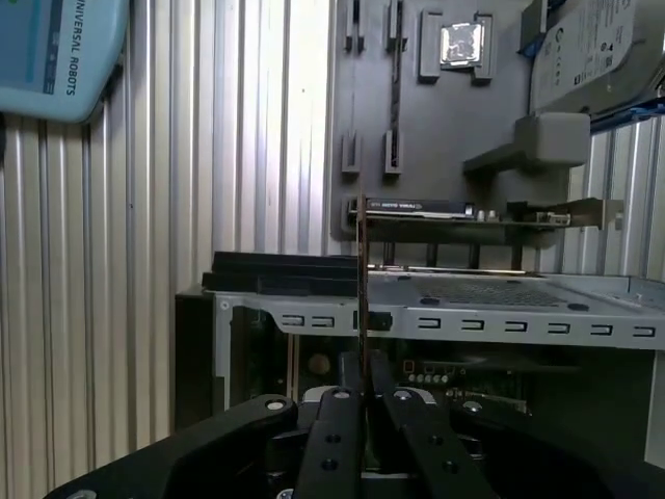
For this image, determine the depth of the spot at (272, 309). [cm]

Around 20.6 cm.

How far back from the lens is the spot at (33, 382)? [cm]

Around 38.7 cm.

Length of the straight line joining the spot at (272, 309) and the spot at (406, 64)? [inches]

Around 10.2 in.

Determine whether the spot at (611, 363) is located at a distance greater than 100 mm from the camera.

Yes.

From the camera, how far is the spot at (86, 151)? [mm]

Around 369 mm.

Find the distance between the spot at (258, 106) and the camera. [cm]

Around 36.4 cm.

